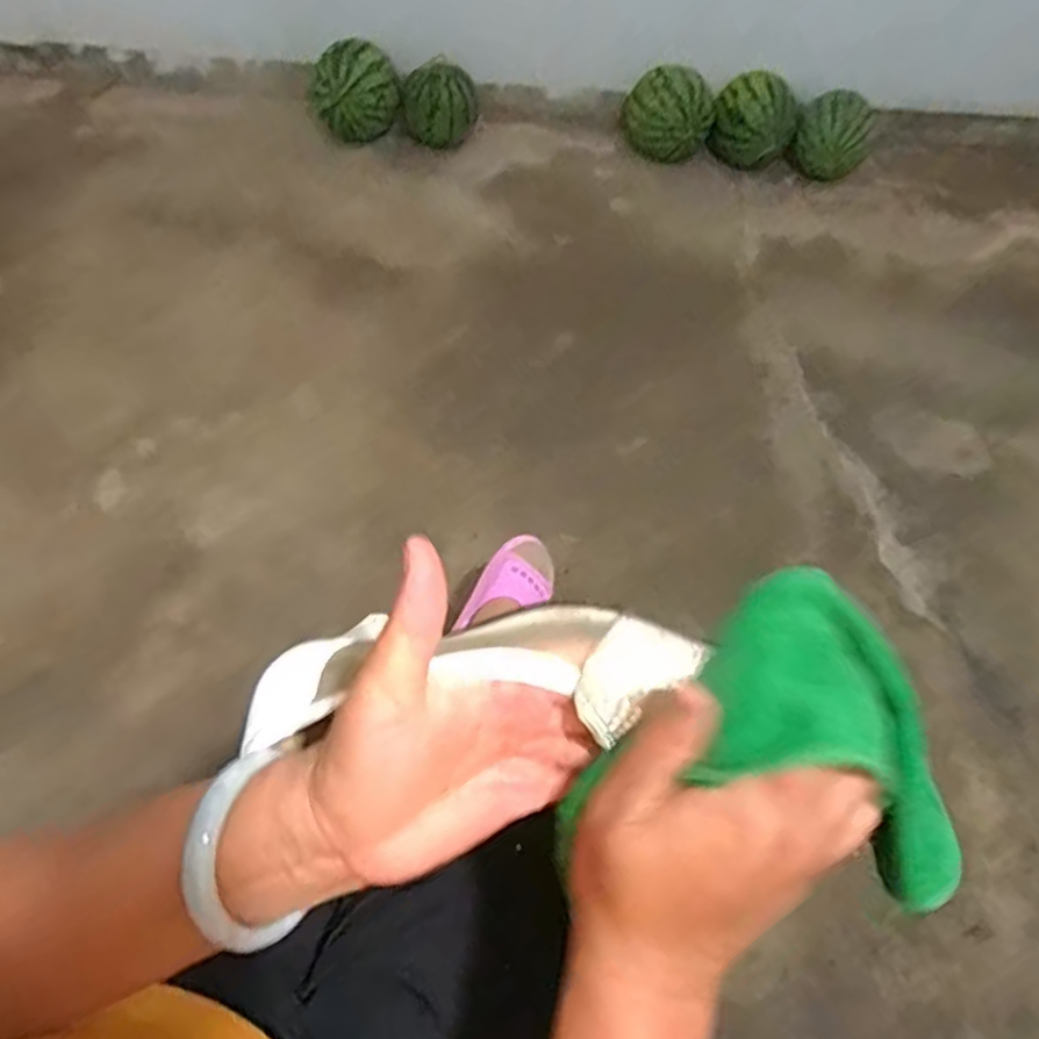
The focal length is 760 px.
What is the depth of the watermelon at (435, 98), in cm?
171.2
